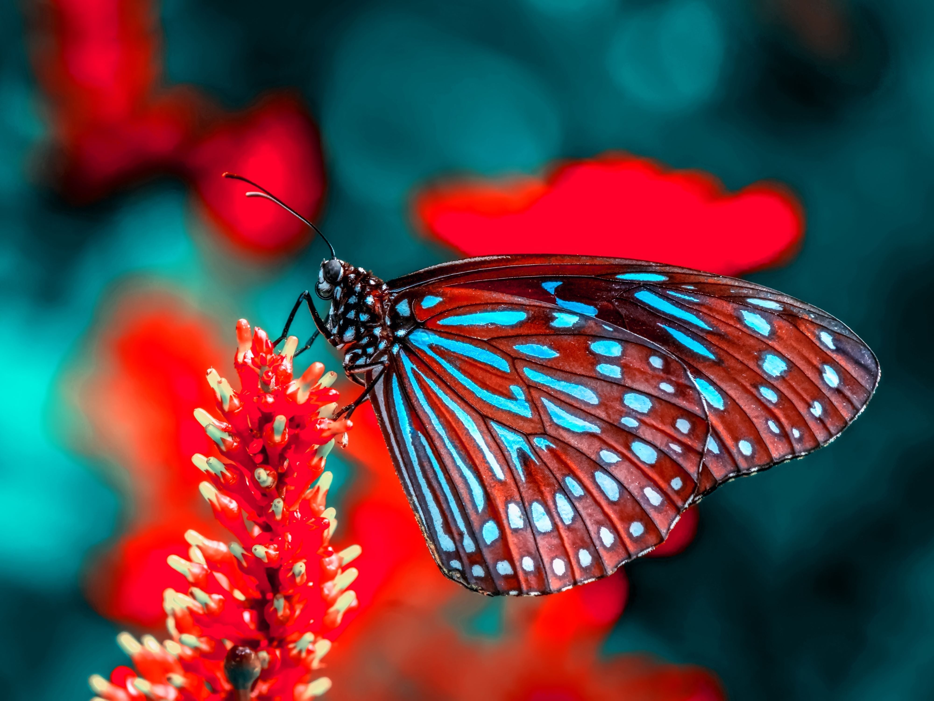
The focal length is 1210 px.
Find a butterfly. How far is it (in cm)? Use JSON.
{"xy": [581, 398], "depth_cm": 10.8}
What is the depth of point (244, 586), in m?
0.070
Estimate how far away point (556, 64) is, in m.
0.152
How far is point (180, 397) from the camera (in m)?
0.140
